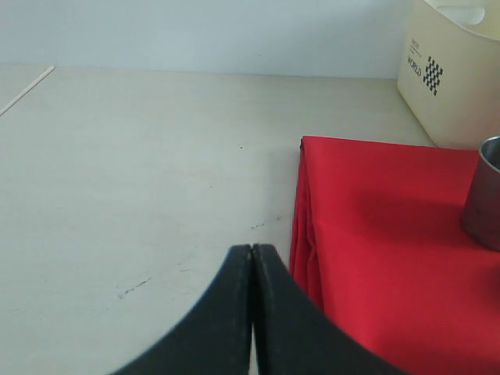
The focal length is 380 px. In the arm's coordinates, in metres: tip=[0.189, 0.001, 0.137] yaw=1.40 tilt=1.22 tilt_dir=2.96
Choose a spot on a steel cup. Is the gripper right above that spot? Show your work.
Steel cup: at (484, 191)
Spot straight below the gripper: below the picture
Offset right in the picture: about 0.195 m
Offset up in the picture: about 0.159 m
Picture right, in the arm's axes = (cos(yaw), sin(yaw)) = (cos(1.40), sin(1.40)) = (0.170, 0.985)
Picture up, in the arm's axes = (-sin(yaw), cos(yaw)) = (-0.985, 0.170)
Move = offset right * picture right + offset up * picture up = 0.195 * (0.170, 0.985) + 0.159 * (-0.985, 0.170) = (-0.123, 0.219) m
New position = tip + move = (0.189, 0.001) + (-0.123, 0.219) = (0.066, 0.220) m
Distance to move = sqrt((-0.123)^2 + 0.219^2) = 0.251 m
Lined up (within 0.02 m)? 0.251 >= 0.02, so no
